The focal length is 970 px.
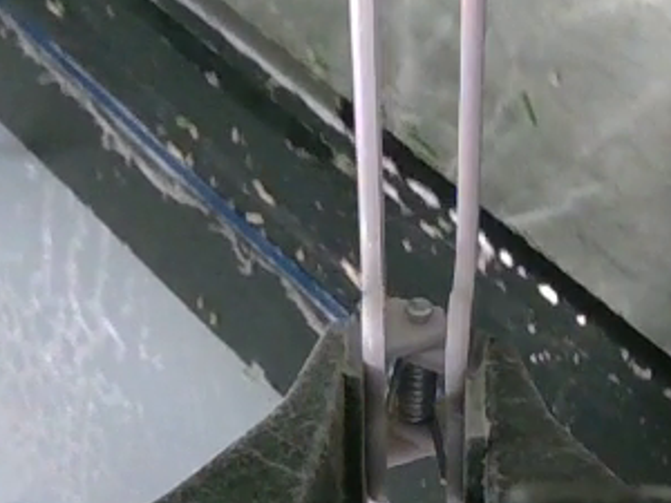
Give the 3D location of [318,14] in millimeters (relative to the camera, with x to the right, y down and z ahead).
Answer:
(-4, -63, 260)

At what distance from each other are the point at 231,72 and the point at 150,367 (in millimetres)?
158

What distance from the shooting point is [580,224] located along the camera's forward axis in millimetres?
219

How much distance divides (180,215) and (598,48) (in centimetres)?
18.5

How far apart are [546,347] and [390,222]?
0.187ft

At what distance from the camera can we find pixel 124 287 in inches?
15.79

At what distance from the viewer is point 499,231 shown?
24.1 cm

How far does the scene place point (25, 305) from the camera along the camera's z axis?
1.613 feet

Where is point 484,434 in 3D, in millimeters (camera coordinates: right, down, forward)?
(15, 19, 99)

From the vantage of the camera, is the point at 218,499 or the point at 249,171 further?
the point at 249,171

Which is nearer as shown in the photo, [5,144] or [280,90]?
[280,90]

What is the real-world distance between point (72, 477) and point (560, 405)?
36.6 centimetres

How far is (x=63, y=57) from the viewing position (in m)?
0.37

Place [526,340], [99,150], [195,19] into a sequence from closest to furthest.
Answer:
[526,340] < [195,19] < [99,150]

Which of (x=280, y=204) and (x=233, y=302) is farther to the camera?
(x=233, y=302)

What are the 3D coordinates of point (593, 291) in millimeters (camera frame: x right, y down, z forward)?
(61, 9, 224)

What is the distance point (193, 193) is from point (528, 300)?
5.36 inches

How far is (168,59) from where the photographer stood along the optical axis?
0.32 m

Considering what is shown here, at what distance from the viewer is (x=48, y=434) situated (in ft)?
1.79

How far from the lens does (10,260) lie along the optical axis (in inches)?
19.07

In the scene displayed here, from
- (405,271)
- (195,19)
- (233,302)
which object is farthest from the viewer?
(233,302)

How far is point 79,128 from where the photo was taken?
37.6cm
